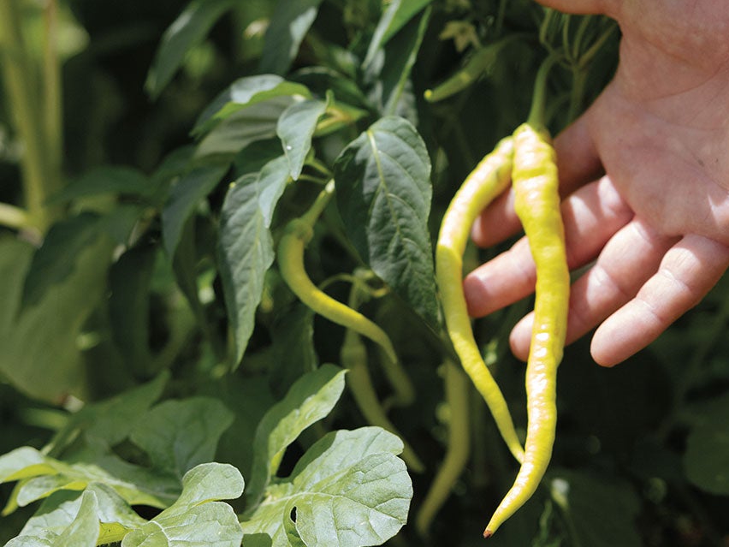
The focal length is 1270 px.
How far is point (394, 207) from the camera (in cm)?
49.6
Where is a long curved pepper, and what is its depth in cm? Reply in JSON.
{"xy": [546, 306], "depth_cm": 51.2}
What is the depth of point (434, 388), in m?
0.66
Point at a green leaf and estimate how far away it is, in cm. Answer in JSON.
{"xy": [390, 209], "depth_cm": 49.6}
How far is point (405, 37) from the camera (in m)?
0.54
